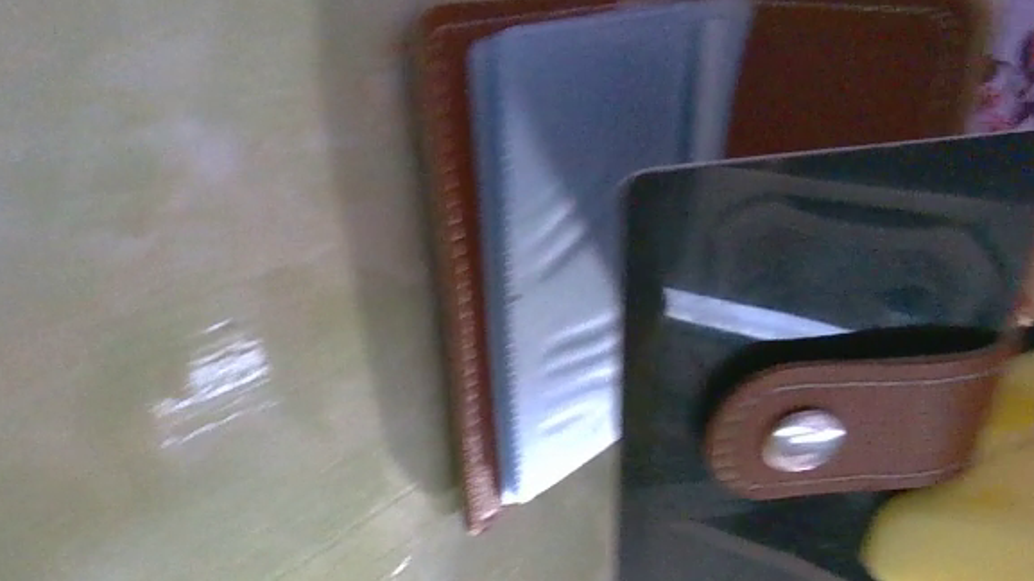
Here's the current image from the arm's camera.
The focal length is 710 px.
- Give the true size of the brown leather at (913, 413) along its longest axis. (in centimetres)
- 4.1 centimetres or so.
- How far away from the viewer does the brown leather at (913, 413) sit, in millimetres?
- 99 millimetres or so.
